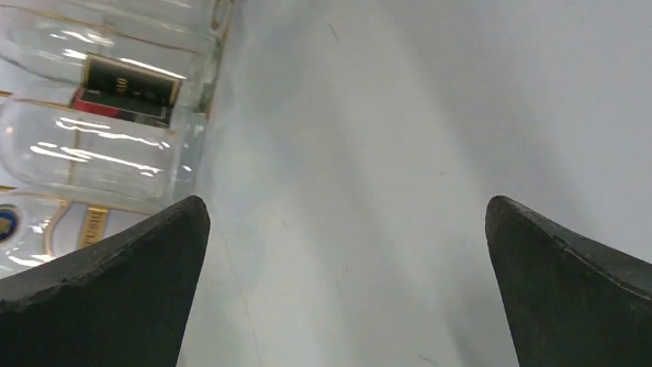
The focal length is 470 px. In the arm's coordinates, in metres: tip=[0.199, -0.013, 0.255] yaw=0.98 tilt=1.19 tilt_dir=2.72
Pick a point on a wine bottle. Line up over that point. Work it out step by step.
Wine bottle: pixel (79, 41)
Spot straight below the gripper: (476, 250)
Error right in the picture ≈ -0.297 m
Error up in the picture ≈ 0.179 m
Picture right, in the arm's axes = (cos(yaw), sin(yaw)) = (cos(0.98), sin(0.98)) = (0.557, 0.830)
Picture up, in the arm's axes = (-sin(yaw), cos(yaw)) = (-0.830, 0.557)
Move = error right × picture right + error up × picture up = -0.297 × (0.557, 0.830) + 0.179 × (-0.830, 0.557) = (-0.314, -0.147) m
New position = tip + move = (0.199, -0.013) + (-0.314, -0.147) = (-0.115, -0.160) m
Length of the move = √((-0.314)² + (-0.147)²) = 0.347 m
Already lined up (within 0.02 m)? 0.347 ≥ 0.02, so no
